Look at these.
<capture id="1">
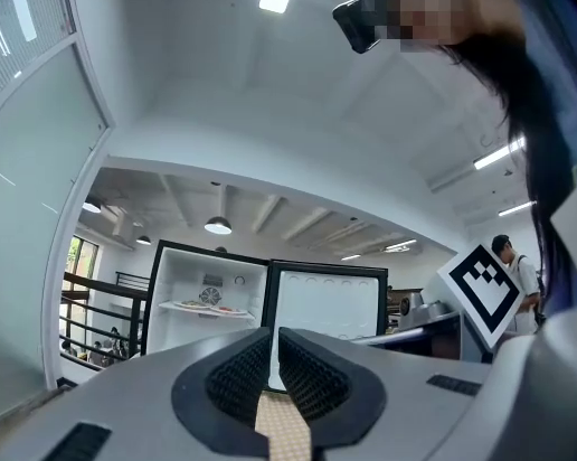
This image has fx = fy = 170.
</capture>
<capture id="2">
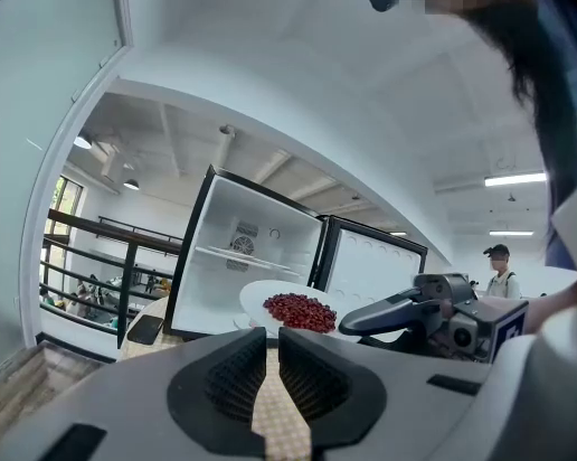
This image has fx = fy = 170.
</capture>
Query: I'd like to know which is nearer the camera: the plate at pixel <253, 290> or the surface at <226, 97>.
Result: the plate at pixel <253, 290>
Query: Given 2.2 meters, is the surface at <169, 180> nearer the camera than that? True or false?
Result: false
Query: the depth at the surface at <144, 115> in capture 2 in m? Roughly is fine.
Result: 2.5 meters
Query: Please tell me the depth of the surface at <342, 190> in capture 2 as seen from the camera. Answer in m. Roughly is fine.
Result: 4.2 meters
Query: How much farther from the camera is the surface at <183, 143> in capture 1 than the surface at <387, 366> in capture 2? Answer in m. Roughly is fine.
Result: 1.4 meters
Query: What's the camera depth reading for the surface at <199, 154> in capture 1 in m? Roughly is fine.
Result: 1.5 meters
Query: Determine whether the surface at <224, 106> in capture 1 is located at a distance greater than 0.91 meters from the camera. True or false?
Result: true
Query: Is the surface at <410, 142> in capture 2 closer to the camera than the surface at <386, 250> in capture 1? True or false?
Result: true
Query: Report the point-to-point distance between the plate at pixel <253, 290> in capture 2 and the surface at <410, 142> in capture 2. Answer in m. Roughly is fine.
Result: 4.0 meters
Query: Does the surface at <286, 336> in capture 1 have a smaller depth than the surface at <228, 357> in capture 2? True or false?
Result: false
